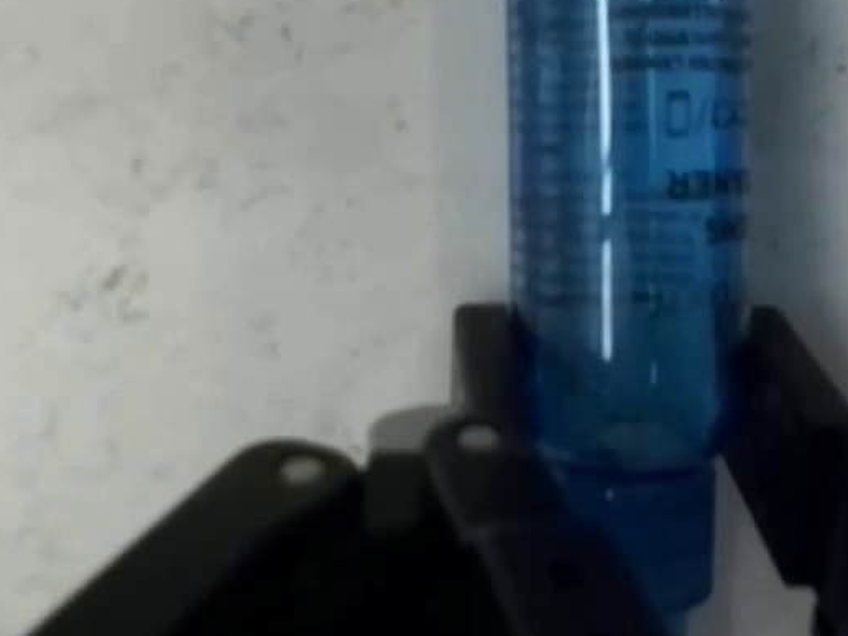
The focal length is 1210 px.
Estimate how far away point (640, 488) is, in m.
0.151
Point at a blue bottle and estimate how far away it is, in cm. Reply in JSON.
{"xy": [630, 106], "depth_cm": 14.6}
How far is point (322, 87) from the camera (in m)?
0.172
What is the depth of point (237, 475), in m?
0.119
